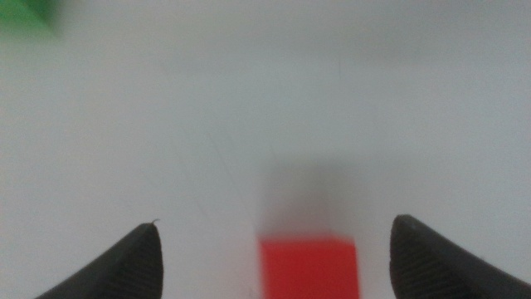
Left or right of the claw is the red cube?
Right.

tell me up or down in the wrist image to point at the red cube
Down, toward the red cube.

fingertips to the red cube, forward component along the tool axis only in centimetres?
7 cm or so.

